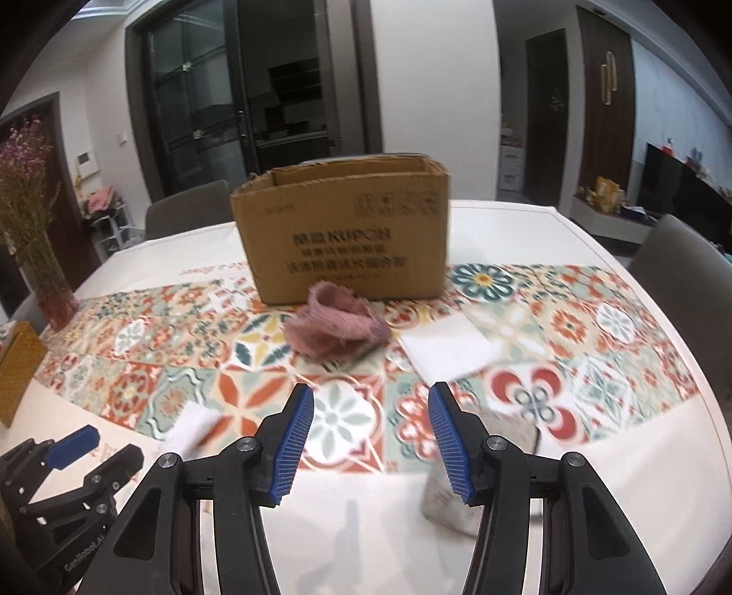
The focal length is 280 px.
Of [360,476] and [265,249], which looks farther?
[265,249]

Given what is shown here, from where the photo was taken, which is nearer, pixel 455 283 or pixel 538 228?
pixel 455 283

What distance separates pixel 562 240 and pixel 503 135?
3.379 m

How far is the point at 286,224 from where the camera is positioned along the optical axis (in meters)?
0.273

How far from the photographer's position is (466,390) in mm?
235

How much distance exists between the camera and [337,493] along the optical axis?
176mm

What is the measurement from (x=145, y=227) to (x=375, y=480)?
38.55 inches

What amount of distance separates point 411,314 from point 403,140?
1197mm

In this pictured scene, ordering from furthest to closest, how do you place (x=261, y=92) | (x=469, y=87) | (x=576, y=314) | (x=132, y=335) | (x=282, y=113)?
(x=282, y=113) → (x=261, y=92) → (x=469, y=87) → (x=132, y=335) → (x=576, y=314)

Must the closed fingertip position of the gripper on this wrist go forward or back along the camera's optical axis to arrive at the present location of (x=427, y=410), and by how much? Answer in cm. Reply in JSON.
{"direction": "forward", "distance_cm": 9.5}

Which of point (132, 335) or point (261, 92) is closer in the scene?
point (132, 335)

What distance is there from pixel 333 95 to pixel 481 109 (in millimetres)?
794

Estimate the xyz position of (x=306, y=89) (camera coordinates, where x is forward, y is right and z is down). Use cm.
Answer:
(255.3, -78.0, -274.9)

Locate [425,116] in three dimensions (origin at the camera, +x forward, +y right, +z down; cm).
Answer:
(106.8, 25.8, -93.4)

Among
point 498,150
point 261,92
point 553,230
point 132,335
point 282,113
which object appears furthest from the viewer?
point 282,113

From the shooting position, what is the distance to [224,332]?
0.321 m

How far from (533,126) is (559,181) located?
89.7cm

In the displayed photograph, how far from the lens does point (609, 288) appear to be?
0.327 m

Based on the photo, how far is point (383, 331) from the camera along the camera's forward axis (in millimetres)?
276

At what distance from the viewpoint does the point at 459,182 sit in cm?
127.7

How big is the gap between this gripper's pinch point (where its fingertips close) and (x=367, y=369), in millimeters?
135

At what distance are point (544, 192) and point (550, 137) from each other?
24.95 inches

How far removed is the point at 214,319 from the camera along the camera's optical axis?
13.50 inches

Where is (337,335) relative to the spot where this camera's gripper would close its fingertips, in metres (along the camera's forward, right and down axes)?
(0.113, -0.030, -0.019)

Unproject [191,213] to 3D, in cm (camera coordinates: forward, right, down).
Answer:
(66.8, -52.4, -29.9)

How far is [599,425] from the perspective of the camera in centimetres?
18.1

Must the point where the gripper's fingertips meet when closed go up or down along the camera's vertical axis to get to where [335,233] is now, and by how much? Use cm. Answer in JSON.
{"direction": "up", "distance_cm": 12.1}
